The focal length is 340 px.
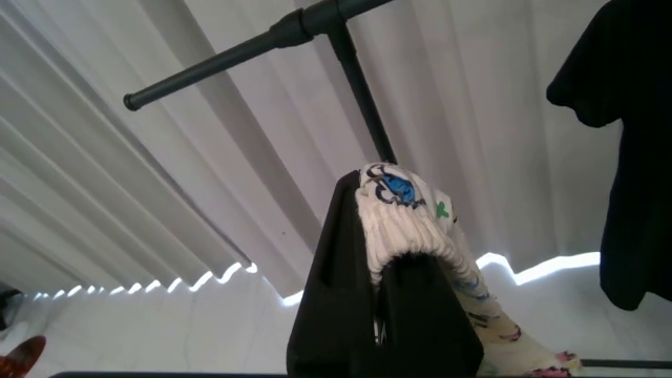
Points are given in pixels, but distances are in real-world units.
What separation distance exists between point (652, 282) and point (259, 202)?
1.052 metres

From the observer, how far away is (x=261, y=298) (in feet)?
5.127

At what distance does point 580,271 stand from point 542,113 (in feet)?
1.892

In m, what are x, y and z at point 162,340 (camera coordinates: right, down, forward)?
(-0.812, 0.730, 1.645)

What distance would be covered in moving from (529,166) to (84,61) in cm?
131.0

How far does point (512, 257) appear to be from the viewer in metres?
1.159

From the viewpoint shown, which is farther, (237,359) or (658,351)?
(237,359)

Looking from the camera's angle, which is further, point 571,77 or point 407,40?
point 407,40

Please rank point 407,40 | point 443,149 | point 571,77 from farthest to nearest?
point 443,149 → point 407,40 → point 571,77

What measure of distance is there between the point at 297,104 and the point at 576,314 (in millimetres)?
1038

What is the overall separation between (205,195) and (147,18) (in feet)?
2.103

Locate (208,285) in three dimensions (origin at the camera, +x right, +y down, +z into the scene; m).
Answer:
(-0.632, 0.494, 1.771)

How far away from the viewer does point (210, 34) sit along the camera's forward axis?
2.729 ft

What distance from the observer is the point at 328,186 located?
114.9cm

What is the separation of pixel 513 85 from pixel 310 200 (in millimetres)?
713

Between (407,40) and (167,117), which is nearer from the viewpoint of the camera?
(407,40)

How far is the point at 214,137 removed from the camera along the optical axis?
105.5 centimetres

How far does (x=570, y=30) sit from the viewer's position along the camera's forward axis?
0.719m

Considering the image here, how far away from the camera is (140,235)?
1.653 metres

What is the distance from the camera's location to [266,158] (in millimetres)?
1104

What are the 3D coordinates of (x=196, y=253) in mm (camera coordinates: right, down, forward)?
(-672, 321, 1720)

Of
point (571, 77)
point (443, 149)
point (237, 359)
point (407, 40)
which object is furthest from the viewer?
point (237, 359)

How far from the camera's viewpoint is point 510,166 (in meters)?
0.970
